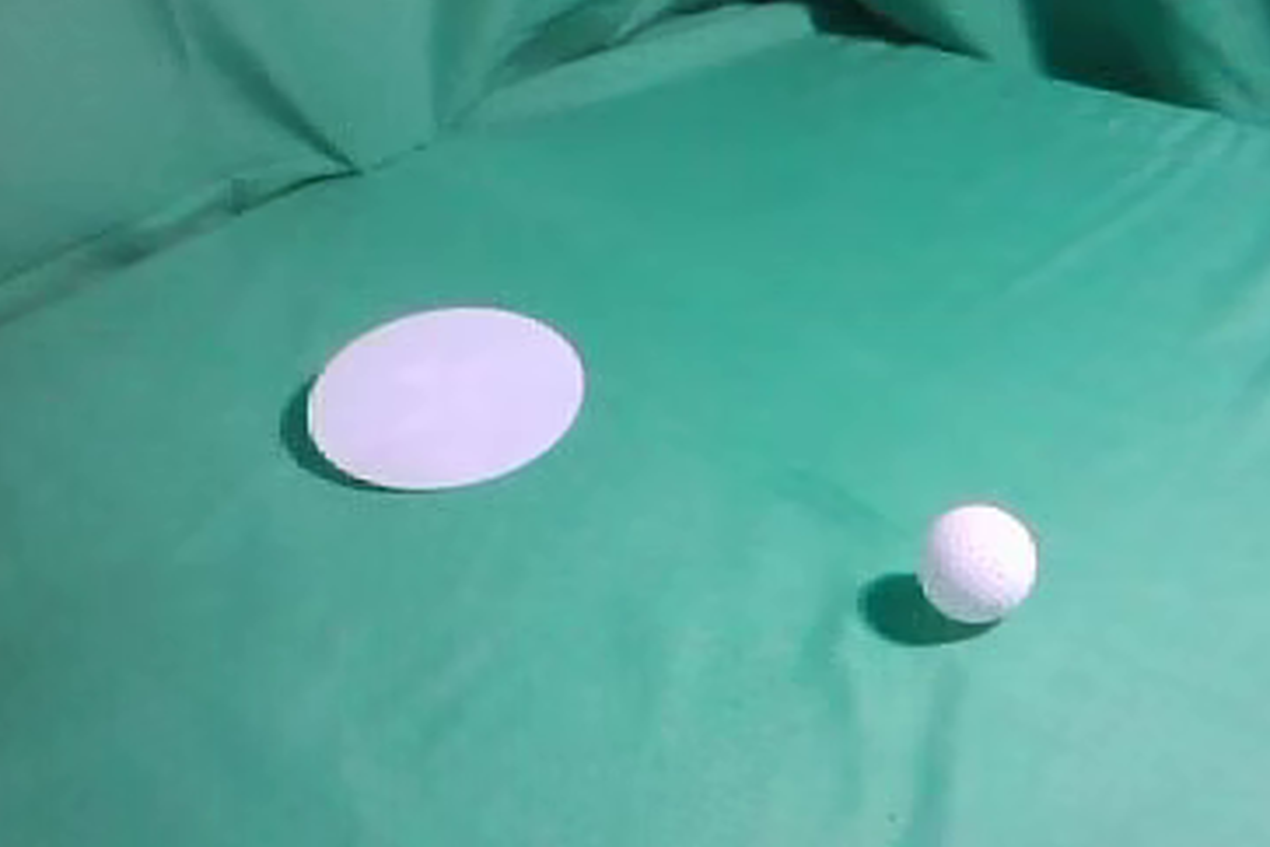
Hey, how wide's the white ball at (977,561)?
3.8 cm.
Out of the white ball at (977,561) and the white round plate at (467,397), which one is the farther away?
The white round plate.
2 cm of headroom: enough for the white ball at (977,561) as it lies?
No.
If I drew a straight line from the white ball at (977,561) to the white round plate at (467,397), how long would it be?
27.9 cm.
